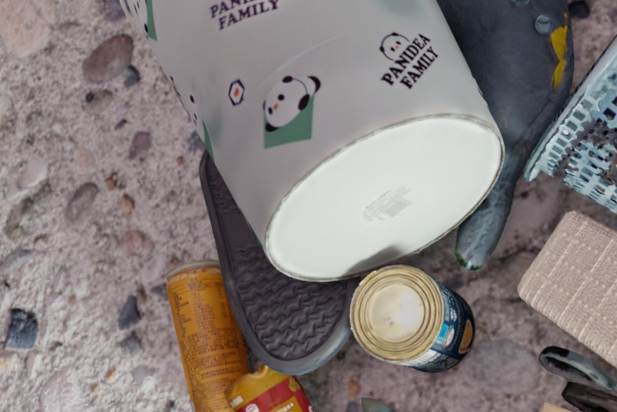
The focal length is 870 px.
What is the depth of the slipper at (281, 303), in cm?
76.2
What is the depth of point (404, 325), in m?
0.658
